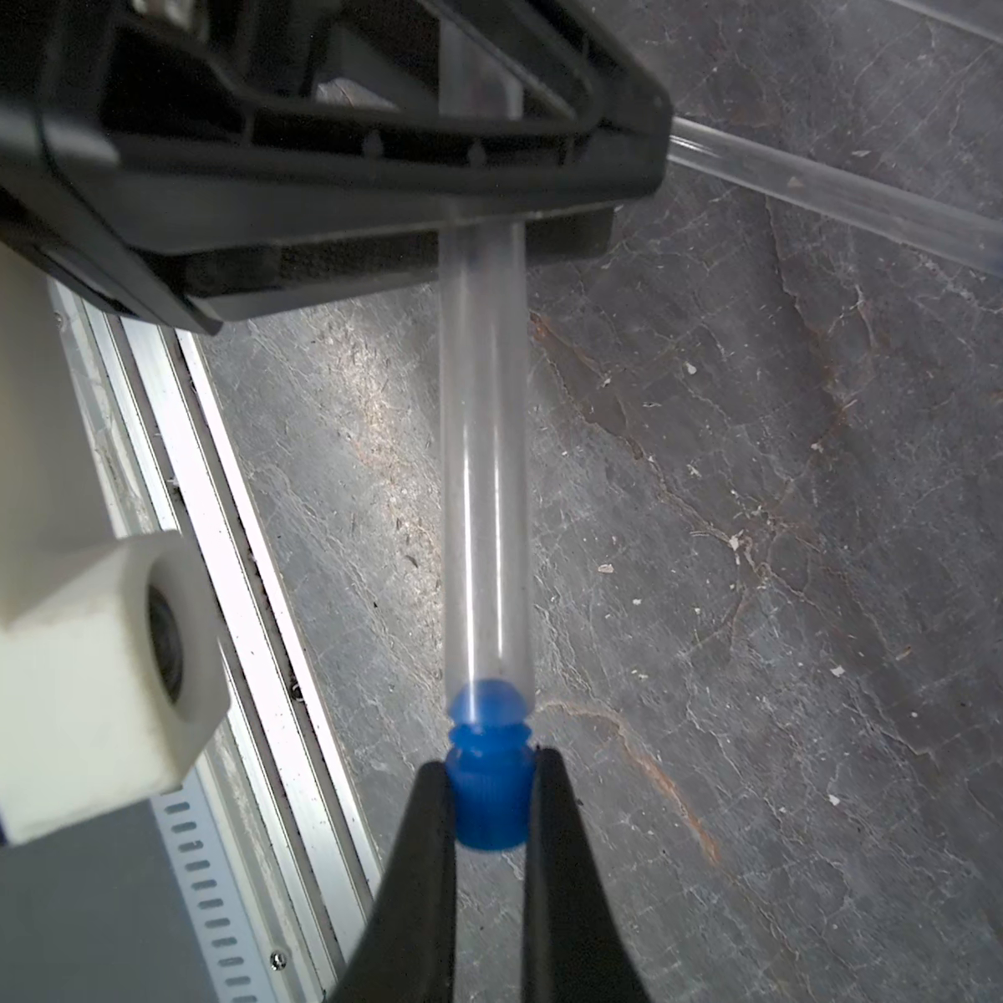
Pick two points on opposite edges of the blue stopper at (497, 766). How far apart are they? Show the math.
Actual size ≈ 1.4 cm
Edge pixels: (445, 766), (535, 766)
Size in the image = 535 − 445 = 90 px
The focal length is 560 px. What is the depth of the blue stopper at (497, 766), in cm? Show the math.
Depth = focal length × actual size / size in the image = 560 × 1.4 / 90 = 8.7 cm
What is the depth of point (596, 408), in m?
0.248
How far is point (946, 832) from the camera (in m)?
0.231
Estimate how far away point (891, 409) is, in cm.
22.2
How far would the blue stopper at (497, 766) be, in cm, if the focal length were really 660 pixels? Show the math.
Depth = focal length × actual size / size in the image = 660 × 1.4 / 90 = 10.3 cm
